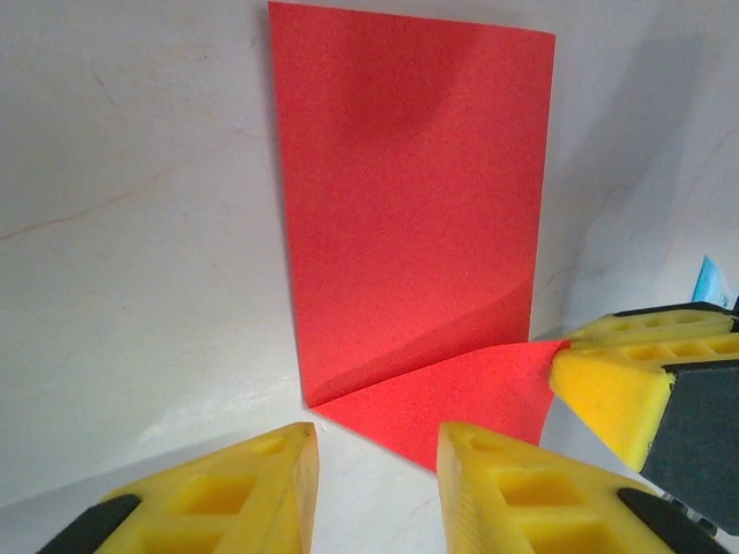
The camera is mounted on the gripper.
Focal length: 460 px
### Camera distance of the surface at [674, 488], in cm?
13.9 centimeters

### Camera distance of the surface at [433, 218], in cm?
14.4 centimeters

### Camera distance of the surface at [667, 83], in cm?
23.8 centimeters

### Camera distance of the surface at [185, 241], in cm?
9.7 centimeters

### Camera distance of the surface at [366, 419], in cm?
14.2 centimeters

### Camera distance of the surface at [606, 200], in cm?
21.9 centimeters

